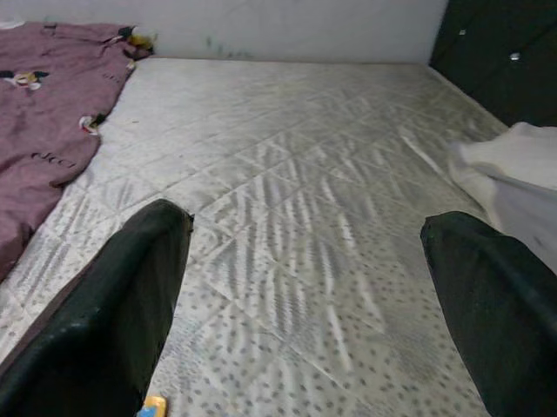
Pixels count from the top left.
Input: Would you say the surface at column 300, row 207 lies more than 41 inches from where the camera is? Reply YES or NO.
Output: NO.
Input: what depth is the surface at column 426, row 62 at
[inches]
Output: 54.3
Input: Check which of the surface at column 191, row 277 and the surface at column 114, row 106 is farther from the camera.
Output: surface at column 114, row 106
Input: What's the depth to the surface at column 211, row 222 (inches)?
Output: 24.8
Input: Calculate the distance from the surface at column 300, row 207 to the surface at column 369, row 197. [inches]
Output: 5.9
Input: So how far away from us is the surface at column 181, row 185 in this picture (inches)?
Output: 27.8
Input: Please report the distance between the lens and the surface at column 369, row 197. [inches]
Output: 28.2
